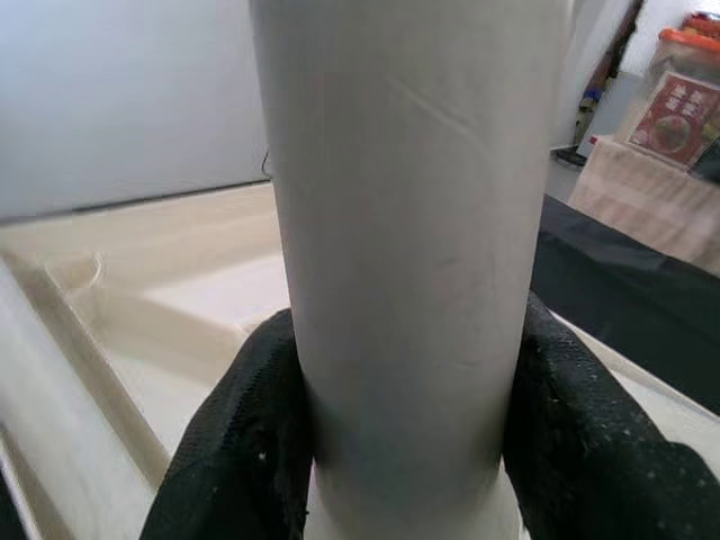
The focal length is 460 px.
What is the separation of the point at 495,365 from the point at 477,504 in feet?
0.09

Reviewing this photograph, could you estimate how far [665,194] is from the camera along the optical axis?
105.5 centimetres

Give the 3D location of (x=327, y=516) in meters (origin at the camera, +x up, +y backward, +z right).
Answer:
(-0.045, -0.081, -0.006)

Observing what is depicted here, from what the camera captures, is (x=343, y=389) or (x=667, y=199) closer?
(x=343, y=389)

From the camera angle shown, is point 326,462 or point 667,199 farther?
point 667,199

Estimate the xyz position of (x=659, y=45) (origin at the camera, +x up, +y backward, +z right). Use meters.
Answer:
(0.488, -1.023, 0.674)

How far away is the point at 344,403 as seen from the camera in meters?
0.07

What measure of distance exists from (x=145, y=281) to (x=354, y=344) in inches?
11.81

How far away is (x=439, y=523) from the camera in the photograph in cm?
7.4

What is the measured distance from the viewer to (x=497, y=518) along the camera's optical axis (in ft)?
0.27

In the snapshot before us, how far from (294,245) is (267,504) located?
0.114ft

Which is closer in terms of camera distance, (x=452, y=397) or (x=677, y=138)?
(x=452, y=397)

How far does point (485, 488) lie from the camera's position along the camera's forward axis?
0.248 feet

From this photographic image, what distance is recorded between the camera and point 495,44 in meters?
0.05

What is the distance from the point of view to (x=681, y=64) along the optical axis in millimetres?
992

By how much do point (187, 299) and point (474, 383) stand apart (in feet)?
0.97

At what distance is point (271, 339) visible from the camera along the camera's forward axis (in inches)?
2.92

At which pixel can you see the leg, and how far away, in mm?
[405,225], 53 mm
